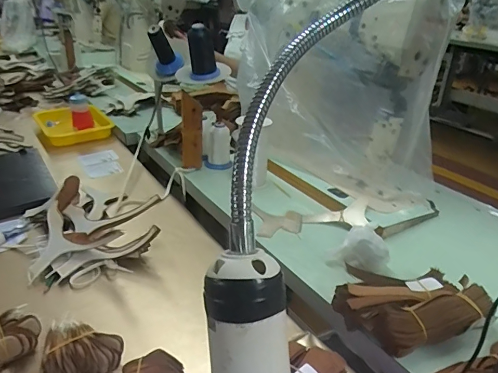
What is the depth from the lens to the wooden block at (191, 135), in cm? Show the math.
Opposite edges: (191, 96), (192, 168)
Real size across the view ≈ 17.3 cm
Size in the image = sqrt((192 - 191)^2 + (168 - 96)^2) = 72 px
Focal length ≈ 410 px
Distance = focal length * real size / size in the image = 410 * 17.3 / 72 = 98.5 cm
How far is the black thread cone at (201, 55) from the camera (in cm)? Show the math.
Opposite edges: (200, 23), (205, 80)
Real size across the view ≈ 12.6 cm
Size in the image = sqrt((205 - 200)^2 + (80 - 23)^2) = 57 px
Distance = focal length * real size / size in the image = 410 * 12.6 / 57 = 90.6 cm
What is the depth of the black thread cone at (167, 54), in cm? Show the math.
Opposite edges: (158, 25), (169, 77)
Real size across the view ≈ 12.2 cm
Size in the image = sqrt((169 - 158)^2 + (77 - 25)^2) = 53 px
Distance = focal length * real size / size in the image = 410 * 12.2 / 53 = 94.4 cm
